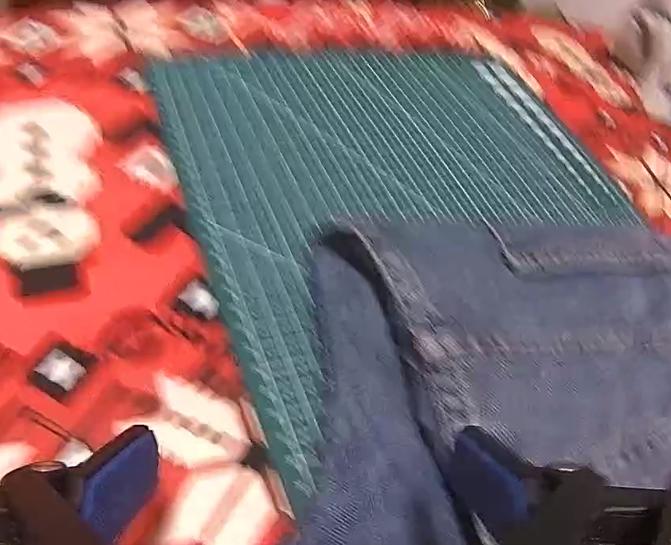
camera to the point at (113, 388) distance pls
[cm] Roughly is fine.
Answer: 21
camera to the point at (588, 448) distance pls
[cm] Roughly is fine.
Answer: 21
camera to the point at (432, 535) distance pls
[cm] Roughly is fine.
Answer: 18
